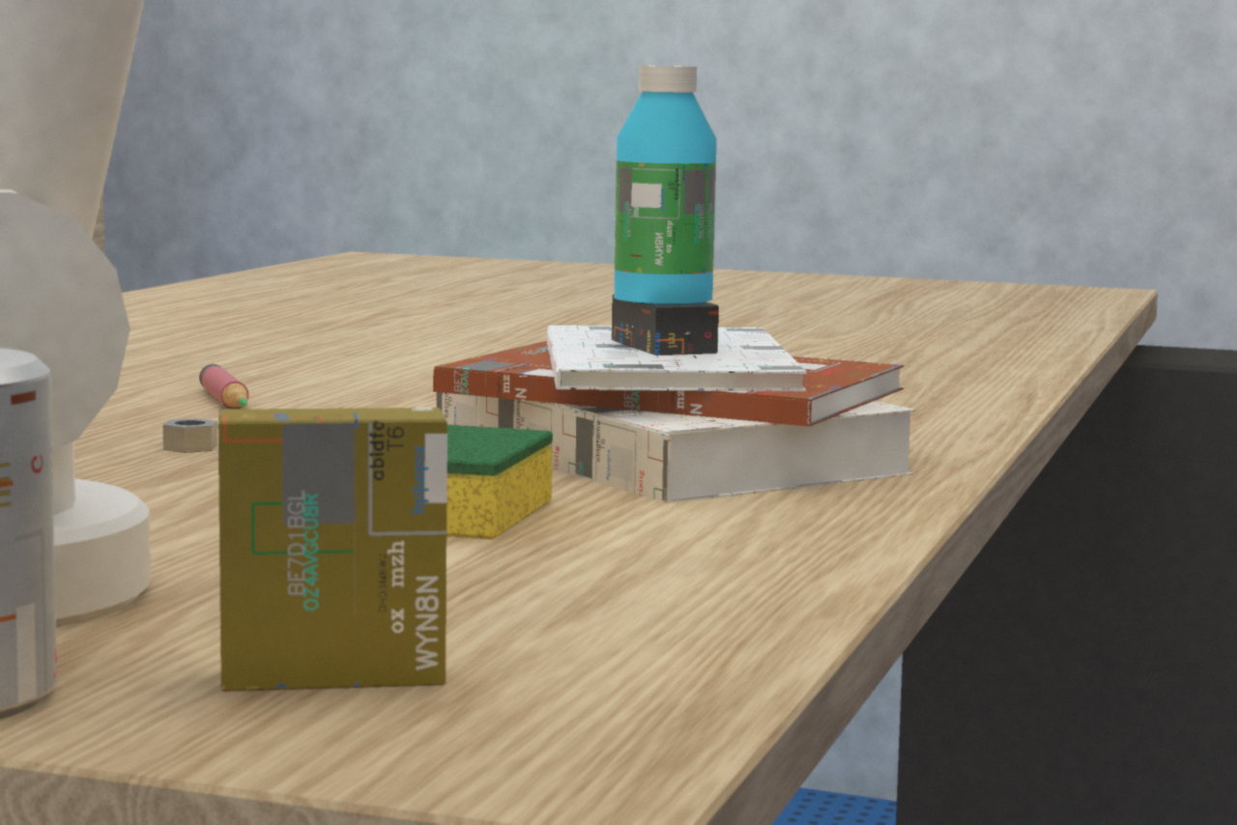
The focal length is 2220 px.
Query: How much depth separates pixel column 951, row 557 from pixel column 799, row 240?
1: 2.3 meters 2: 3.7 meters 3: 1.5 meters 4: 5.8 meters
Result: 1
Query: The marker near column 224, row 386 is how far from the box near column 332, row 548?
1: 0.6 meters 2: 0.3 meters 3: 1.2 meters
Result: 1
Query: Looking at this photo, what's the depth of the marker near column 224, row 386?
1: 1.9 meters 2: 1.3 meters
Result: 2
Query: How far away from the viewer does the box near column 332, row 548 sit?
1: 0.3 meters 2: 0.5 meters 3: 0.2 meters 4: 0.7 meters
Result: 4
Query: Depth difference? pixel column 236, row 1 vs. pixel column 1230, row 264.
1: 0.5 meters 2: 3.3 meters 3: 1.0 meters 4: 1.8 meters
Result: 1
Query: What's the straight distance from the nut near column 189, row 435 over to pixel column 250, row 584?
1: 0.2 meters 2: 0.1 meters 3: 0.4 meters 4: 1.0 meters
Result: 3
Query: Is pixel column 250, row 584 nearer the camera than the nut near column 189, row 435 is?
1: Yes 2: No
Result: 1
